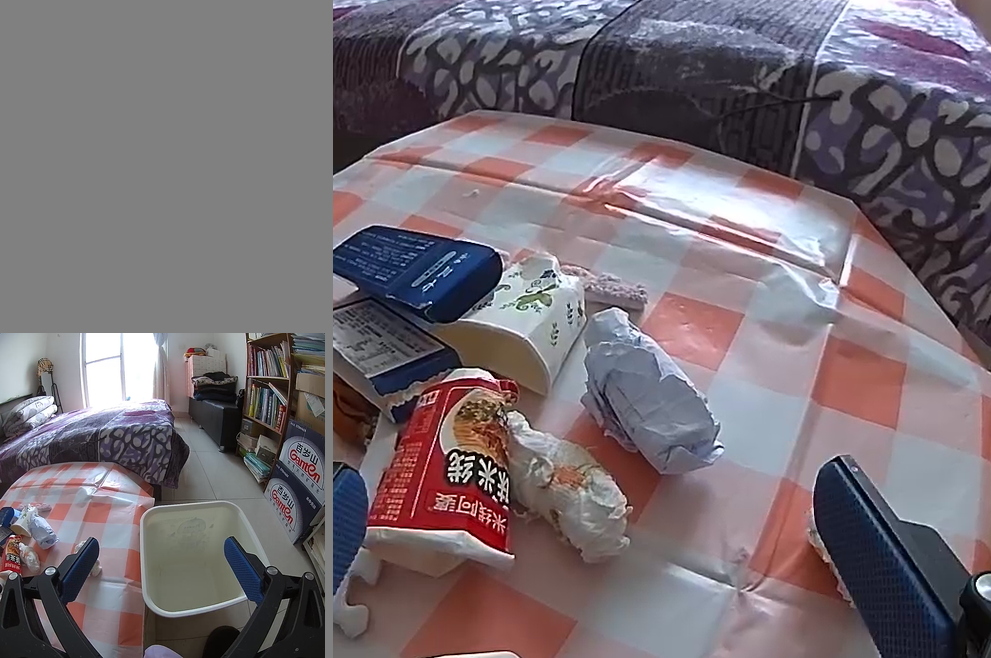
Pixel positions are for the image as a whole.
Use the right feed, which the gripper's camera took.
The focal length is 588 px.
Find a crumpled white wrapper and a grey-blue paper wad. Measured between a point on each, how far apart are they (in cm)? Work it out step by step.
Crumpled white wrapper: at (570, 490), depth ≈ 24.5 cm
Grey-blue paper wad: at (651, 394), depth ≈ 26.9 cm
Offset across the image ≈ 5.3 cm
Depth offset = 26.9 - 24.5 = 2.4 cm
Total distance = √(offset across the image² + depth offset²) = √(5.3² + 2.4²) = 5.8 cm
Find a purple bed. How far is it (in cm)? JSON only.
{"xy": [651, 60], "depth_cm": 60.3}
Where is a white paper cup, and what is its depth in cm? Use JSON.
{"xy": [532, 318], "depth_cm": 31.8}
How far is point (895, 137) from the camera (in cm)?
50.9
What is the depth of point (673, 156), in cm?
55.6
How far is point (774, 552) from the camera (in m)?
0.25
